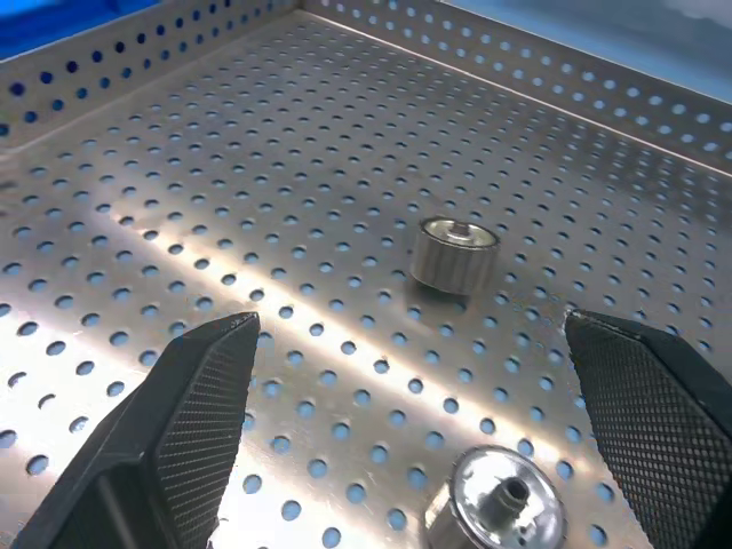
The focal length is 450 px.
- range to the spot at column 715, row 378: 6.8 centimetres.
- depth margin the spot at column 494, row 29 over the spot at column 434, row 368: 15.5 centimetres.
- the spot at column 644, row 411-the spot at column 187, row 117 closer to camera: The spot at column 644, row 411.
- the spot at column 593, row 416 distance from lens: 9.0 centimetres.
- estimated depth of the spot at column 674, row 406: 6.7 centimetres.
